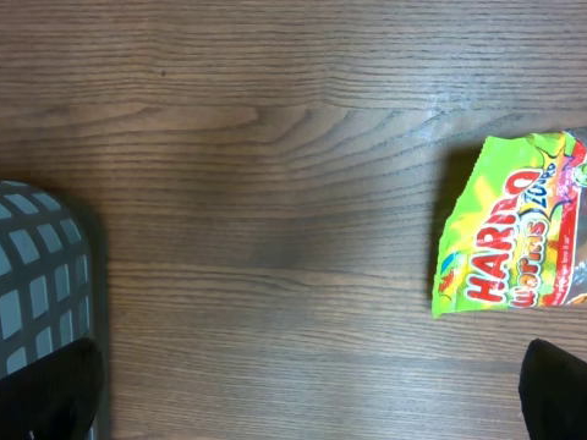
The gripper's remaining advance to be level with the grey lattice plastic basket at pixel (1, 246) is 10.2 centimeters.
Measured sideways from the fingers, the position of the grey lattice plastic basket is 15.3 centimeters left.
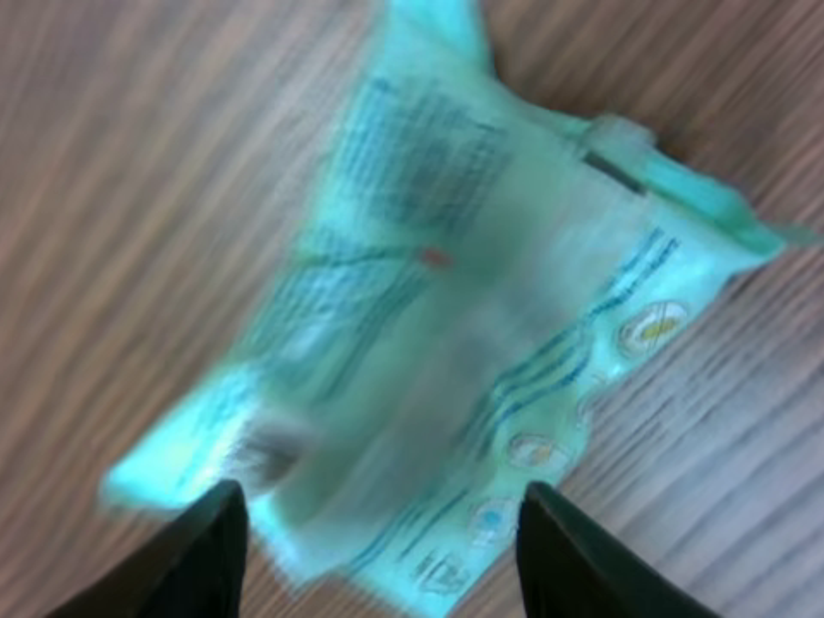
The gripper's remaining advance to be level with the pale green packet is 3.6 centimeters.
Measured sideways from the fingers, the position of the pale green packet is 2.7 centimeters right.
